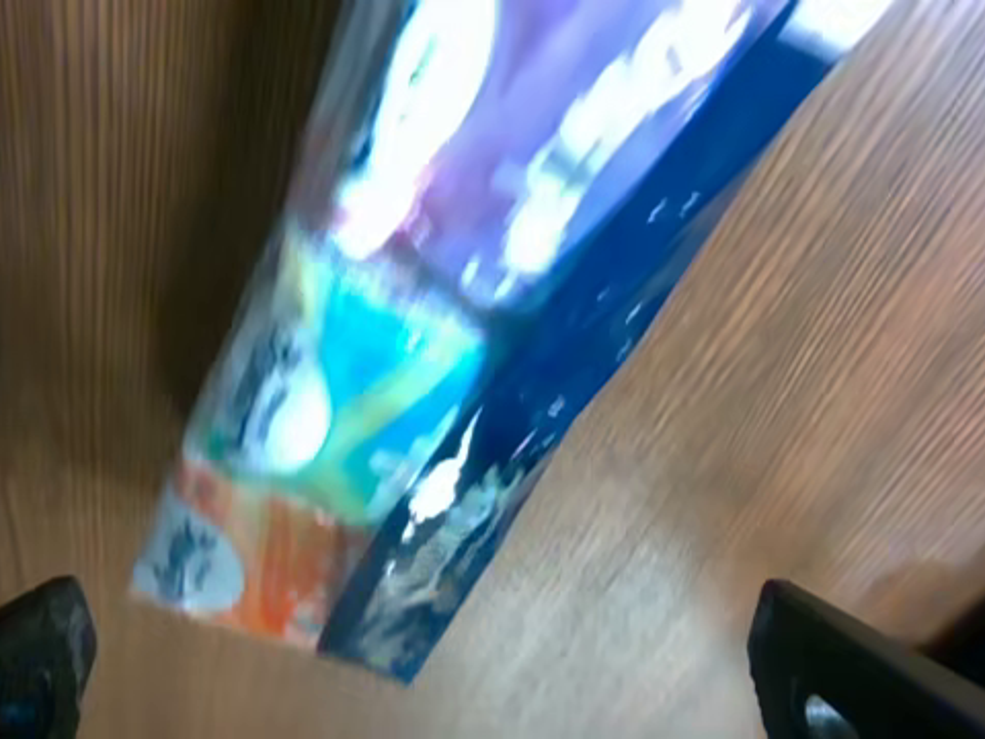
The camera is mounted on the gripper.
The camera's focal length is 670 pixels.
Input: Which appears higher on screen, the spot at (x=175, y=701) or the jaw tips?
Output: the jaw tips
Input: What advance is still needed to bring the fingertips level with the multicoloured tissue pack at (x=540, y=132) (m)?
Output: 0.013 m
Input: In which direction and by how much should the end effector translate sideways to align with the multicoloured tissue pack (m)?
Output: 0.014 m to the right
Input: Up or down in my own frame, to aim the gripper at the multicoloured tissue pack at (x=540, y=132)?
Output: up
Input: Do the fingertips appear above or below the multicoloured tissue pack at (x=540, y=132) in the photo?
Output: below
